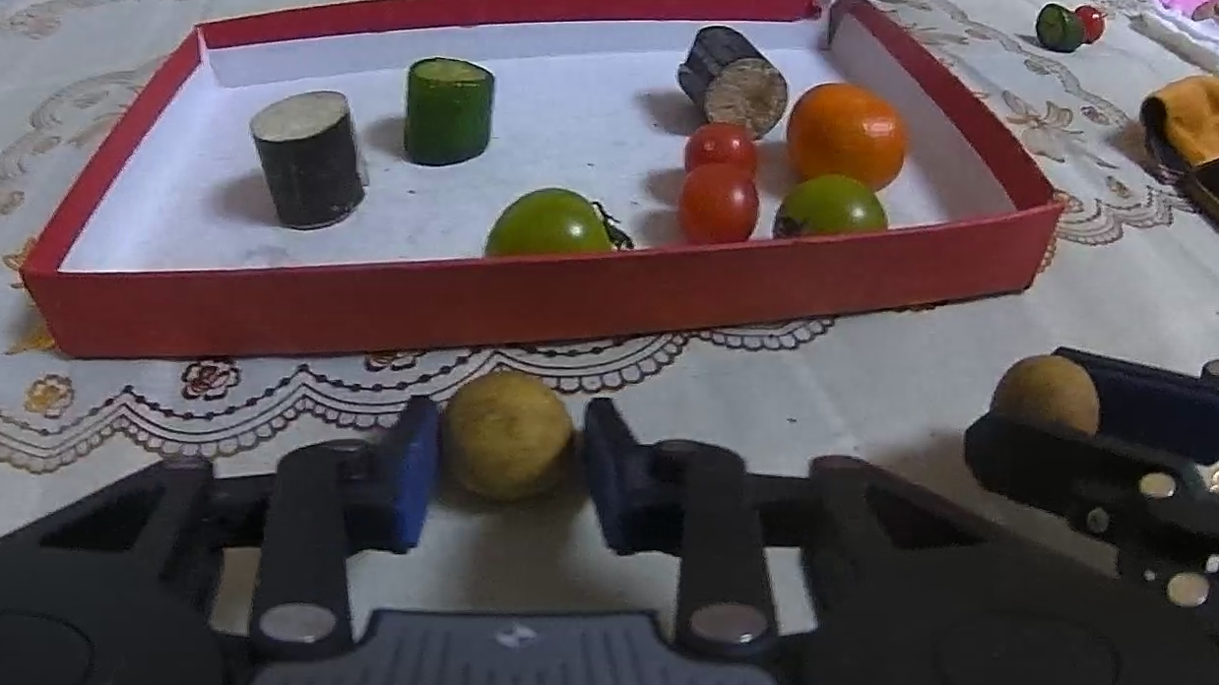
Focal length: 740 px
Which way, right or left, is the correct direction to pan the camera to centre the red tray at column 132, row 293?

Left.

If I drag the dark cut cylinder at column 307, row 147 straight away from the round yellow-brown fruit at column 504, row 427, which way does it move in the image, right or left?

Left.

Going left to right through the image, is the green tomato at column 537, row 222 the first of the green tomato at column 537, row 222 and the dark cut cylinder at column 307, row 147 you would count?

No.

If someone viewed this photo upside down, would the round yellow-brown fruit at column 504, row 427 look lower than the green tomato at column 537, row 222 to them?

No.

